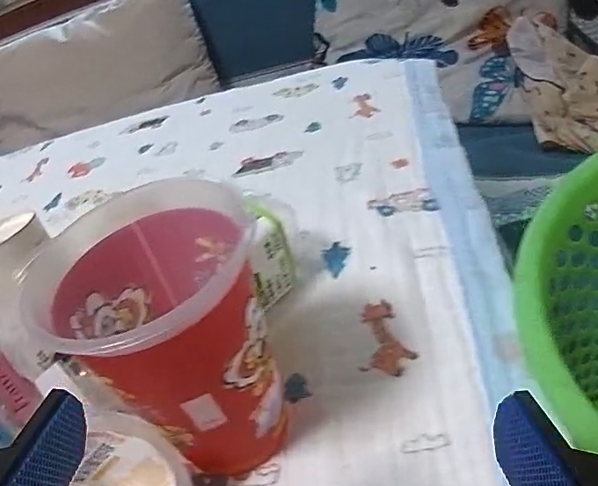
Question: What depth would a depth sensor at the camera report for pixel (288, 221) in centimetres? Number only.
Answer: 37.4

Question: Measure pixel (368, 445) to pixel (247, 30), straight line. Give it in centimetres. Number only.
Answer: 116.9

Question: how far pixel (438, 333) from pixel (69, 117)
Give it in centimetres. Number only.
Answer: 113.3

Question: Which one's further back, pixel (368, 445) or pixel (438, 333)?
Answer: pixel (438, 333)

Question: does pixel (179, 270) sit further than 10 centimetres away from the lens
Answer: Yes.

